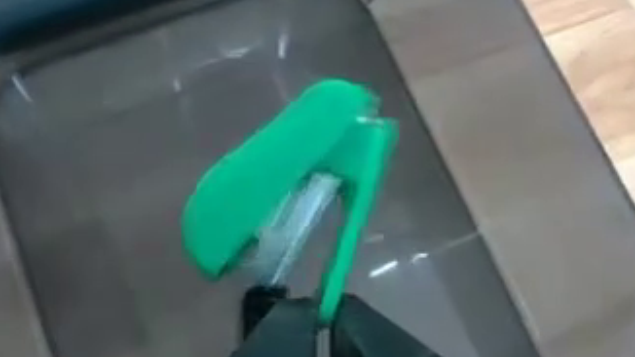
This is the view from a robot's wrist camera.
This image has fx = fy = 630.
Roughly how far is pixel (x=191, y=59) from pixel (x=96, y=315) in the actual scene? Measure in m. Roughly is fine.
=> About 0.08 metres, straight-line.
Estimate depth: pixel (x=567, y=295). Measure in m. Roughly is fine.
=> 0.18 metres or so.
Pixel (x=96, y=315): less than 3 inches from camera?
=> nope
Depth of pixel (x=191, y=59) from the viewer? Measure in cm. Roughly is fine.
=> It's 19 centimetres away.
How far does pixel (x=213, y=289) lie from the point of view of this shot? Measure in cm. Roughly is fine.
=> It's 17 centimetres away.
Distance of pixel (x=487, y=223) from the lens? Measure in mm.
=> Close to 185 millimetres.
